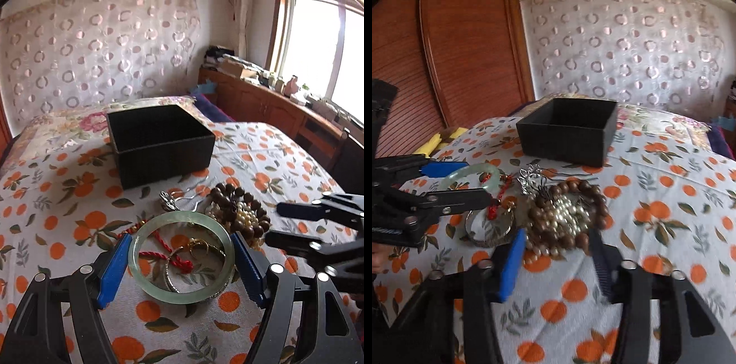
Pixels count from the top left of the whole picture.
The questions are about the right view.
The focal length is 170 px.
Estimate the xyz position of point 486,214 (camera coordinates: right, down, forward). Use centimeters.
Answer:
(-8.1, 3.8, 19.2)

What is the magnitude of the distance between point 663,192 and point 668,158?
80 millimetres

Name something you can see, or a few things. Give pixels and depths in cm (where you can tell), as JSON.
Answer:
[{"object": "brown bead bracelet", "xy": [572, 193]}, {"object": "wooden headboard", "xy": [446, 56]}, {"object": "silver hairpin", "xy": [529, 176], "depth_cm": 21.8}]

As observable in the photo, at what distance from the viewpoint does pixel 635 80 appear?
1537 millimetres

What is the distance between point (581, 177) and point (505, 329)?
18.7 cm

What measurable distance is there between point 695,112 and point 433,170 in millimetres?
2271

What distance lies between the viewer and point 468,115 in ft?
2.921

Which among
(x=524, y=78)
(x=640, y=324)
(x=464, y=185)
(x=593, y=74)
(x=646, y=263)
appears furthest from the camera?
(x=593, y=74)

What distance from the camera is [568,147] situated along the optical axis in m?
0.222

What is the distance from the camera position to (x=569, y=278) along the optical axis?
12.7cm

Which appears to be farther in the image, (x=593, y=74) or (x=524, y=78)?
(x=593, y=74)

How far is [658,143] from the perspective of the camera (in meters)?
0.253

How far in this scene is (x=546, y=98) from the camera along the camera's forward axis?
134.6 centimetres

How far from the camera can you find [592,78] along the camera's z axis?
5.779 feet

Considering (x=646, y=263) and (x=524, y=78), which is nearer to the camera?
(x=646, y=263)

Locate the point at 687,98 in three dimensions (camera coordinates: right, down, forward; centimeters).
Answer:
(148.3, -95.6, 131.7)

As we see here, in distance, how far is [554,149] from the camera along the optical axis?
235mm

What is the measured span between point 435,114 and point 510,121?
2.139ft
